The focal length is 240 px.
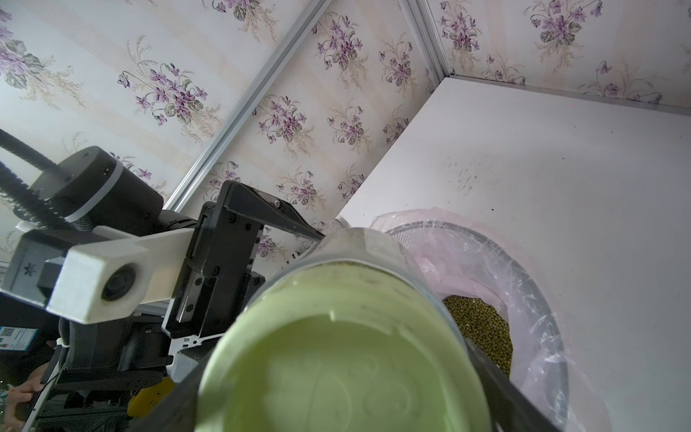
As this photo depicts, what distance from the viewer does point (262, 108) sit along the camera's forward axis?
58.7cm

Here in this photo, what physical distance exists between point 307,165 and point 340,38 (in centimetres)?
31.0

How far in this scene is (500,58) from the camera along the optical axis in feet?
1.987

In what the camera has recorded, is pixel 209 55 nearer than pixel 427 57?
Yes

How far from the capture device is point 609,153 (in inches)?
16.88

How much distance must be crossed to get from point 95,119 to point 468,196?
77.0 cm

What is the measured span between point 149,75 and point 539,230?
2.573ft

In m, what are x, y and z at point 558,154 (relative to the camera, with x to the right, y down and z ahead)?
(0.415, -0.109, 0.476)

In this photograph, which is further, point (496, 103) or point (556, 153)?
point (496, 103)

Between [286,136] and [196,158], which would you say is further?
[286,136]

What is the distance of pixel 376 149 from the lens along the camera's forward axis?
818mm

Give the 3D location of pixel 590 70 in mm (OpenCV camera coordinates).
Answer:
(482, -268, 480)

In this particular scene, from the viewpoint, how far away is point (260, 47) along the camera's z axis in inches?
20.73

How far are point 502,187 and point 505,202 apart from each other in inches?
1.41

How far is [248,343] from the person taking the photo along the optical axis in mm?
65

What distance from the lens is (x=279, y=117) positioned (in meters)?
0.618

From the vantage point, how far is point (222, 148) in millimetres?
559
